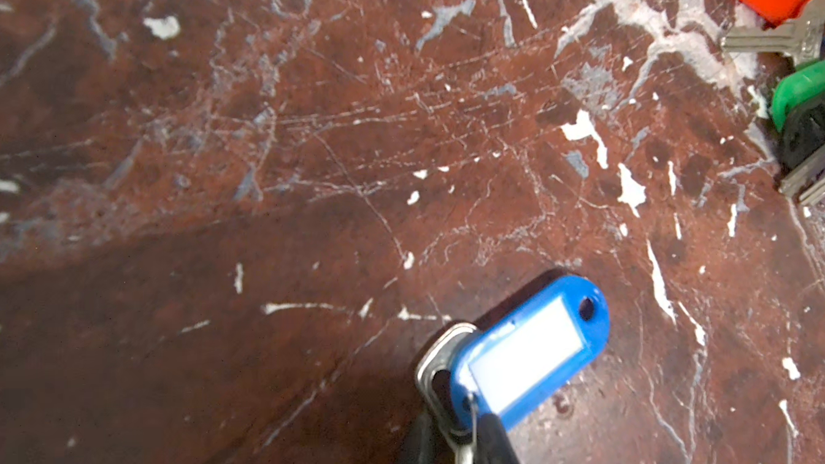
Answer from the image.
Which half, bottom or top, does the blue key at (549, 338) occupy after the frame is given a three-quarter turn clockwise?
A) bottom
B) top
B
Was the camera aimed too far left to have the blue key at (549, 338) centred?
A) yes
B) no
A
